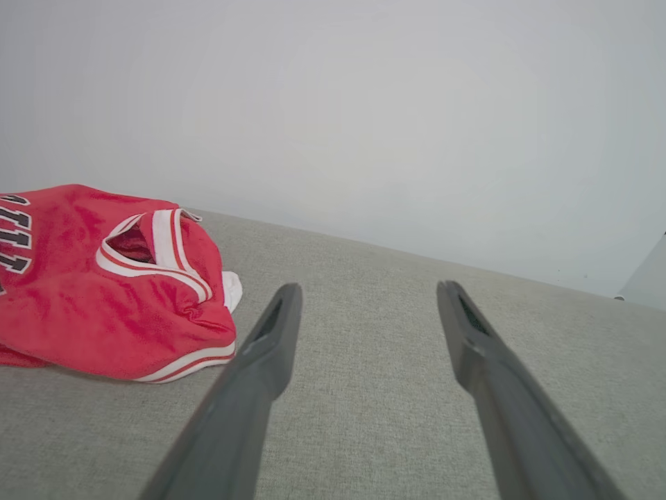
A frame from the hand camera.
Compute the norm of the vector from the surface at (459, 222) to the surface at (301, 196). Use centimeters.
The distance of the surface at (459, 222) from the surface at (301, 196) is about 28.9 centimeters.
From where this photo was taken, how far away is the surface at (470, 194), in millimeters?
In camera coordinates, the surface at (470, 194) has a depth of 579 millimeters.
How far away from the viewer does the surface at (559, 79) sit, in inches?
Looking through the camera, the surface at (559, 79) is about 18.8 inches away.
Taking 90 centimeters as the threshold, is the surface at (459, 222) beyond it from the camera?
no
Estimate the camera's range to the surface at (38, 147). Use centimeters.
Along the camera's viewing axis, the surface at (38, 147) is 55.8 centimeters out.
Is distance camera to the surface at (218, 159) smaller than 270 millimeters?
no
